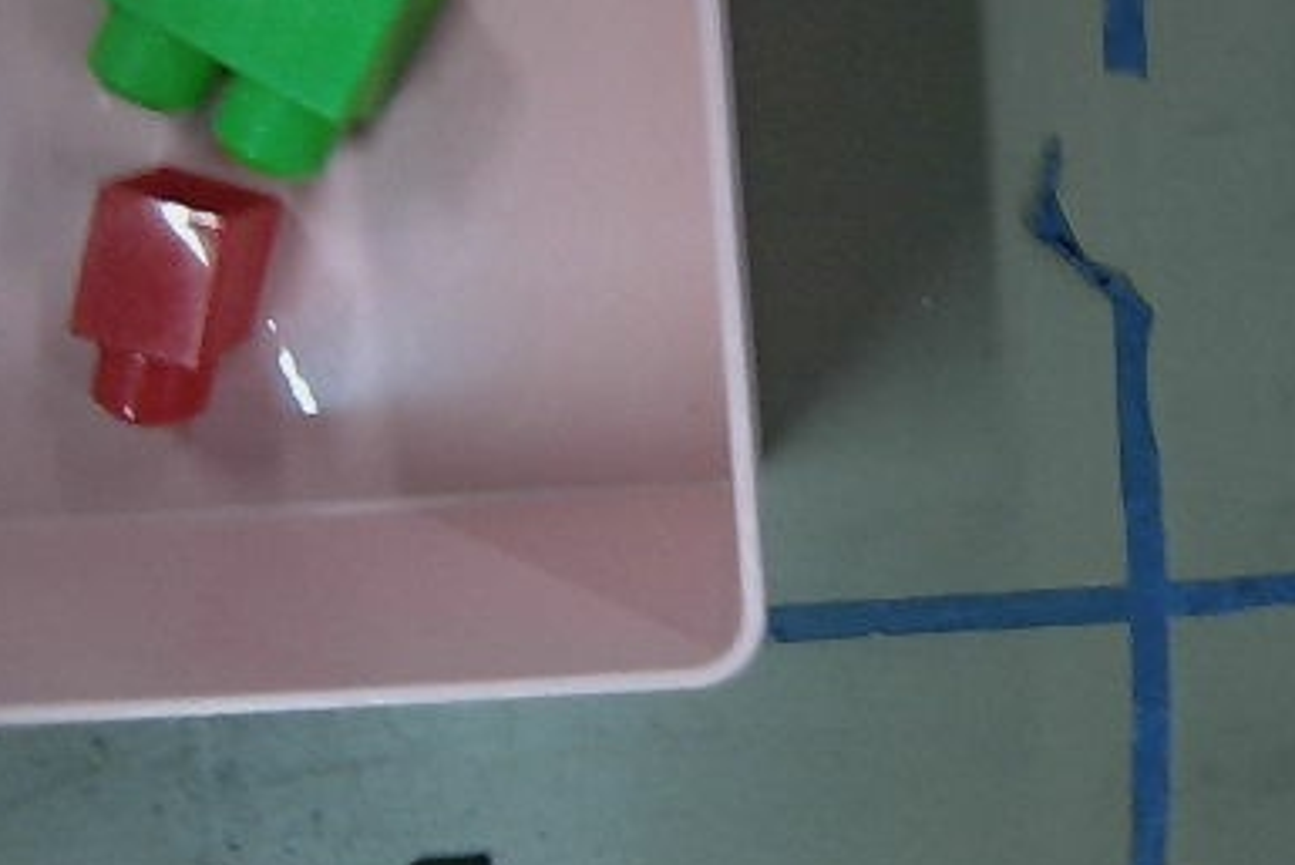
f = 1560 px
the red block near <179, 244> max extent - 5.9 cm
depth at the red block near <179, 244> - 35.2 cm
